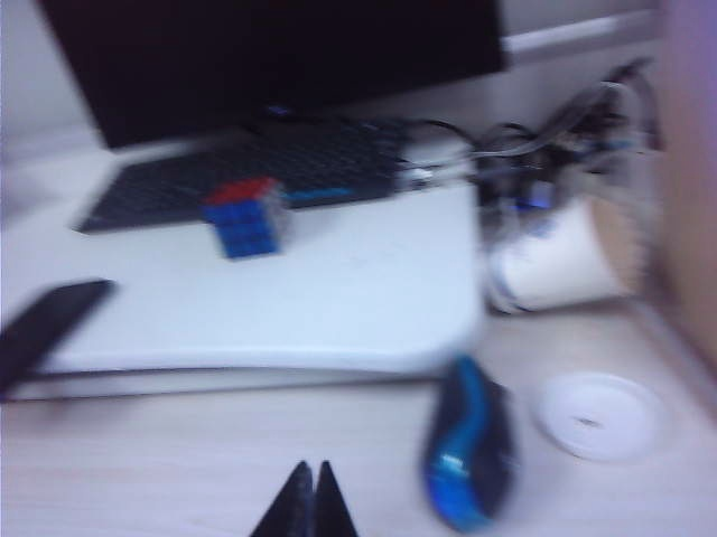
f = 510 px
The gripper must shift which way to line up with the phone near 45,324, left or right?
left

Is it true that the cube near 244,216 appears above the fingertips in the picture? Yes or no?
yes

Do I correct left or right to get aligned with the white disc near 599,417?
right

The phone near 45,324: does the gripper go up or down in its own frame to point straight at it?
down

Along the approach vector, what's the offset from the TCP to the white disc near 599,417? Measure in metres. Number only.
0.155

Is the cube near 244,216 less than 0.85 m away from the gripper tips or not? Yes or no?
yes

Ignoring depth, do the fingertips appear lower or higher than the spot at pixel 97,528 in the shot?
higher

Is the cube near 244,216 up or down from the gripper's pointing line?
down

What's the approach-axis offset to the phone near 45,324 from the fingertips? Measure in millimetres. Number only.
290

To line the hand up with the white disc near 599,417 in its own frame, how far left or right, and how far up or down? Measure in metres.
0.146 to the right, then 0.156 down

